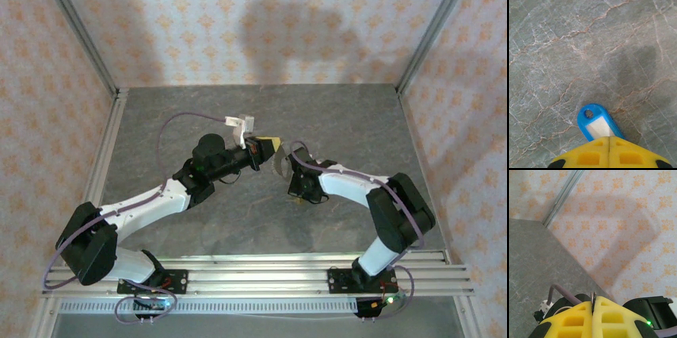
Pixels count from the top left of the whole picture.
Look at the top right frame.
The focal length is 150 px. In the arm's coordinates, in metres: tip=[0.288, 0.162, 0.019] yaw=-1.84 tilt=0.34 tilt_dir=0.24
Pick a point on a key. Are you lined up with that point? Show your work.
Key: pixel (595, 120)
Where the gripper would land: (611, 139)
Gap right in the picture ~ -0.010 m
Gap up in the picture ~ 0.014 m
Picture right, in the arm's axes = (cos(yaw), sin(yaw)) = (cos(-1.84), sin(-1.84)) = (-0.266, -0.964)
Picture up, in the arm's axes = (-sin(yaw), cos(yaw)) = (0.964, -0.266)
Move = gap right * picture right + gap up * picture up = -0.010 * (-0.266, -0.964) + 0.014 * (0.964, -0.266) = (0.016, 0.006) m
Target = tip + move = (0.288, 0.162) + (0.016, 0.006) = (0.304, 0.168) m
Distance to move = sqrt(0.016**2 + 0.006**2) = 0.017 m
Lined up (within 0.02 m)? 0.017 < 0.02, so yes
